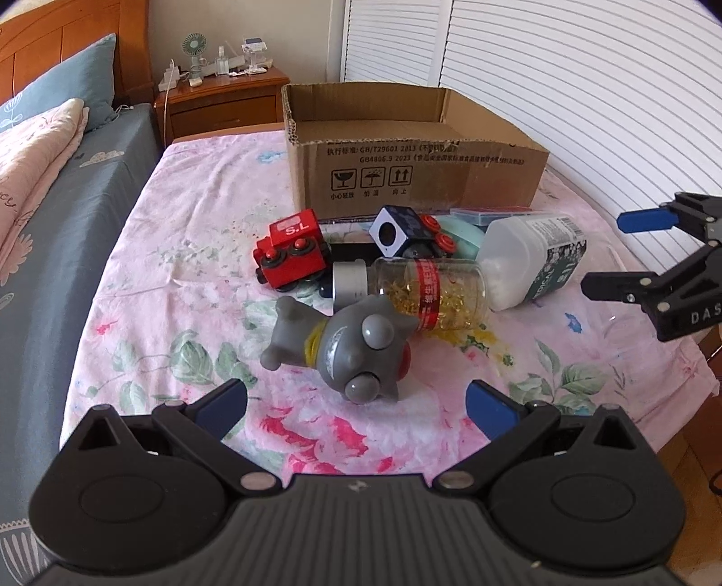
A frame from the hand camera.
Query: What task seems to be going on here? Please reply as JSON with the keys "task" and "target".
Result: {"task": "picking up small objects from the table, perhaps to pack them", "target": "cardboard box"}
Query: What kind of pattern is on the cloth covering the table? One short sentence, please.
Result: It has a printed pattern of flowers and green leaves.
Query: Which is farther away in this picture, the white plastic bottle at <533, 262> or the wooden nightstand at <217, 95>?
Result: wooden nightstand
Query: Estimate how far the red toy train car at <291, 253> lies from the spot at pixel <271, 350> in the physical scene. Use cm. No need to be exact.
Result: 8
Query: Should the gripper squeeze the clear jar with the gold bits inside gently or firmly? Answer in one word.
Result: Gently
Query: Is the red toy train car at <291, 253> further back in the scene than the spot at pixel <494, 455>?
Result: Yes.
